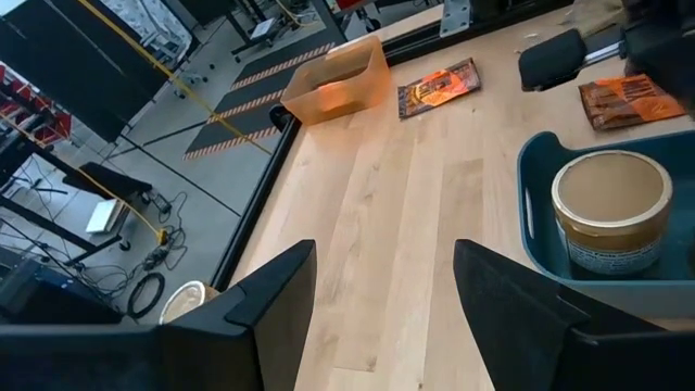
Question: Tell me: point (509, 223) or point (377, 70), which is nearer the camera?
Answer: Point (509, 223)

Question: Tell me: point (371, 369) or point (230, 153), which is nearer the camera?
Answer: Point (371, 369)

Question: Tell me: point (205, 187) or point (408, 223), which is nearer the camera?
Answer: Point (408, 223)

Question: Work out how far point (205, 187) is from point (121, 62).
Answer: ~338.8 cm

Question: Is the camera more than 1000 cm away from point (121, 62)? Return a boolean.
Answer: False

